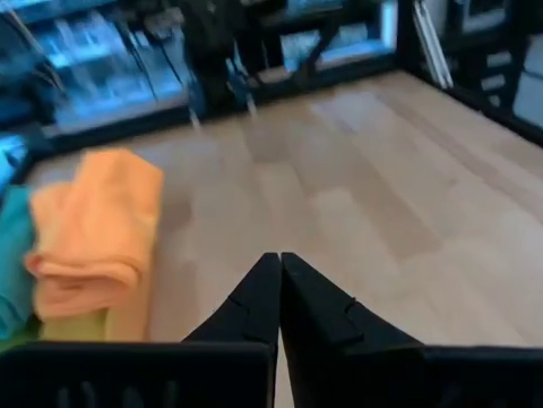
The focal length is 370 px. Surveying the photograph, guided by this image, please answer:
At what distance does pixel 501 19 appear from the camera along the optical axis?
72.3cm

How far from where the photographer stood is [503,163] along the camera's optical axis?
454 mm

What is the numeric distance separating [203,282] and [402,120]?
1.297 ft

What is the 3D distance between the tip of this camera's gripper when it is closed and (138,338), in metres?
0.247

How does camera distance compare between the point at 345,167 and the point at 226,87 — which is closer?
the point at 345,167

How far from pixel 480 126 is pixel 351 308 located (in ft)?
1.799

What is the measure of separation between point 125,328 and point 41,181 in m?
0.429

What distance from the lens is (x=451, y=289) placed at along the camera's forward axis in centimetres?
32.5

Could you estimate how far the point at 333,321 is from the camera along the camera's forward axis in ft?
0.215

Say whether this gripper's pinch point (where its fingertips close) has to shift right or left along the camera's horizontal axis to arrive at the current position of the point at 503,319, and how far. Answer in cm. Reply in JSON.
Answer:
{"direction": "right", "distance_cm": 18.0}

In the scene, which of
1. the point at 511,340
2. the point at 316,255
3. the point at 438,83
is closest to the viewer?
the point at 511,340

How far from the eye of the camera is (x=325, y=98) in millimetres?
683

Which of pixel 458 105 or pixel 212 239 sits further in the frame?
pixel 458 105

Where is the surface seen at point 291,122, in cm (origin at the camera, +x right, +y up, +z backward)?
(3.2, 13.7, -62.4)

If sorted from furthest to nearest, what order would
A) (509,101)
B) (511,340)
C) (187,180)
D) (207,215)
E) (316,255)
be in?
1. (509,101)
2. (187,180)
3. (207,215)
4. (316,255)
5. (511,340)

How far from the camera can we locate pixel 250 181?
501mm

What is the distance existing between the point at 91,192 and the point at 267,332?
0.294 meters

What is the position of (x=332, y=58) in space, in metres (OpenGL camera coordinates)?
(0.125, 0.303, -0.775)

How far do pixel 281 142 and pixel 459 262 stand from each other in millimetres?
316

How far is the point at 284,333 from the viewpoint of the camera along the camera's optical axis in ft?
0.295

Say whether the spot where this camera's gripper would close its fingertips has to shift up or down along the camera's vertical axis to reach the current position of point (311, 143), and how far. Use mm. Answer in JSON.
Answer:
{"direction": "up", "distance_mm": 111}

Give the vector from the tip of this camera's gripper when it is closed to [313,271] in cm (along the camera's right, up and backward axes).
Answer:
(0.8, 0.4, 1.8)

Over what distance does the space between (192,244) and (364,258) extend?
18.9 cm

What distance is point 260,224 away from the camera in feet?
1.404

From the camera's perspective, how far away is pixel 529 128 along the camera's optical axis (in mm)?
498

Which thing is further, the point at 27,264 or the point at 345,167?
the point at 345,167

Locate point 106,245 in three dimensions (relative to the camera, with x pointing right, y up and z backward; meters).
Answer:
(-0.124, -0.031, -0.267)
